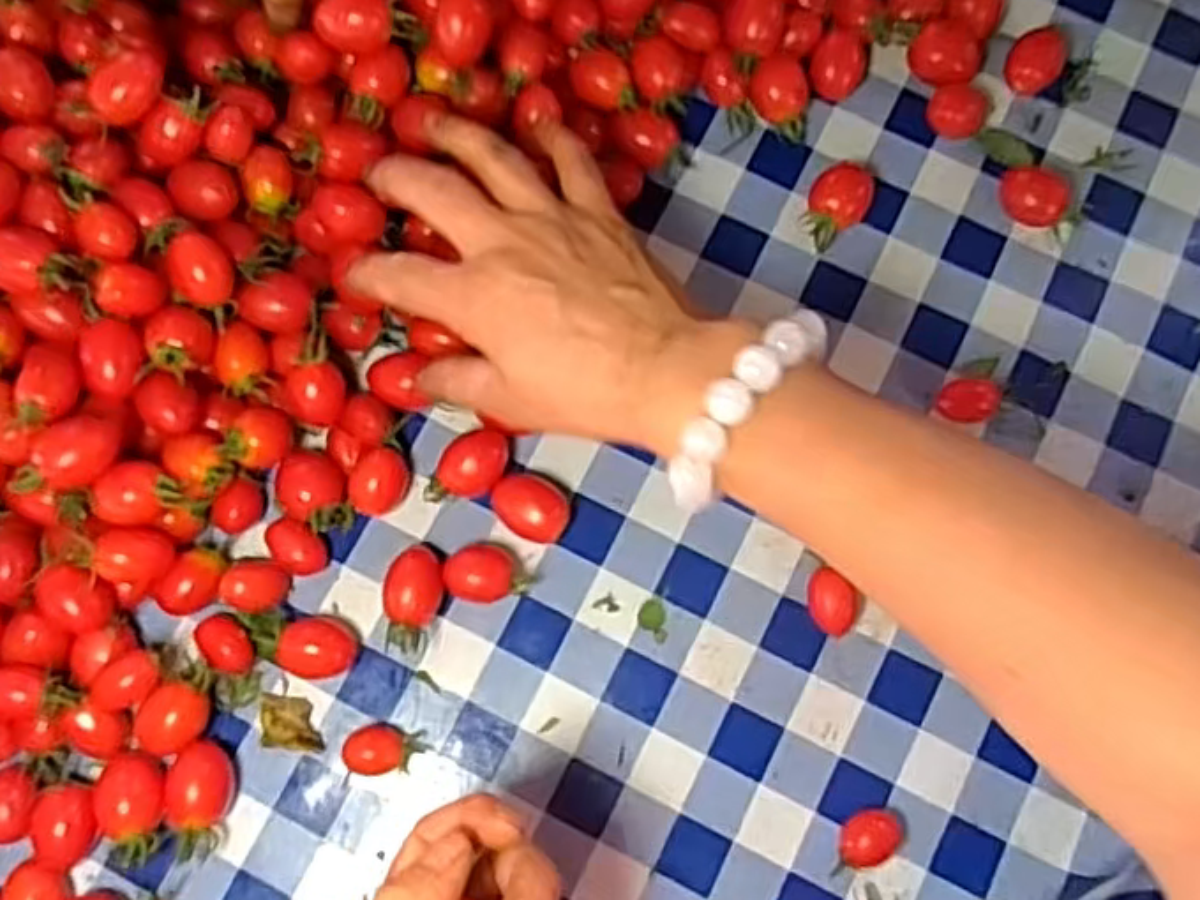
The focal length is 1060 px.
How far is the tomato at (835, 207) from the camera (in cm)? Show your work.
Opposite edges: (804, 224), (872, 170)
Actual size ≈ 3.9 cm
Size in the image = √((872 - 804)² + (224 - 170)²) = 87 px
Distance from the camera = focal length · actual size / size in the image = 1060 · 3.9 / 87 = 47.5 cm
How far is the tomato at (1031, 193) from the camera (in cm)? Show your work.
Opposite edges: (998, 197), (1074, 197)
Actual size ≈ 3.5 cm
Size in the image = 1074 - 998 = 76 px
Distance from the camera = focal length · actual size / size in the image = 1060 · 3.5 / 76 = 48.8 cm
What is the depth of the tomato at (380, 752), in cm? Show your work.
Opposite edges: (340, 757), (418, 737)
Actual size ≈ 3.2 cm
Size in the image = √((418 - 340)² + (757 - 737)²) = 81 px
Distance from the camera = focal length · actual size / size in the image = 1060 · 3.2 / 81 = 41.9 cm
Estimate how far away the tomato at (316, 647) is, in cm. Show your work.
Opposite edges: (275, 647), (359, 647)
Actual size ≈ 3.4 cm
Size in the image = 359 - 275 = 84 px
Distance from the camera = focal length · actual size / size in the image = 1060 · 3.4 / 84 = 42.9 cm
